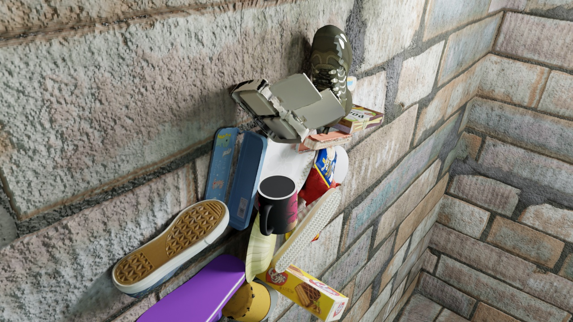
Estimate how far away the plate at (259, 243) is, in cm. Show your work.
Edge pixels: (259, 214), (245, 279)
True size ~ 15.4 cm
Size in the image = sqrt((259 - 245)**2 + (279 - 214)**2) = 66 px
Focal length ~ 410 px
Distance from the camera = focal length * true size / size in the image = 410 * 15.4 / 66 = 95.7 cm
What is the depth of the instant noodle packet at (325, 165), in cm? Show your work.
Edge pixels: (332, 147), (327, 187)
True size ~ 10.3 cm
Size in the image = sqrt((332 - 327)**2 + (187 - 147)**2) = 40 px
Distance from the camera = focal length * true size / size in the image = 410 * 10.3 / 40 = 105.6 cm
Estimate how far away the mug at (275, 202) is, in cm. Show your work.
Edge pixels: (277, 175), (278, 234)
True size ~ 12.2 cm
Size in the image = sqrt((278 - 277)**2 + (234 - 175)**2) = 59 px
Distance from the camera = focal length * true size / size in the image = 410 * 12.2 / 59 = 84.8 cm
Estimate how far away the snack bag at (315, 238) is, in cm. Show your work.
Edge pixels: (284, 235), (319, 235)
True size ~ 10.3 cm
Size in the image = 319 - 284 = 35 px
Distance from the camera = focal length * true size / size in the image = 410 * 10.3 / 35 = 120.7 cm
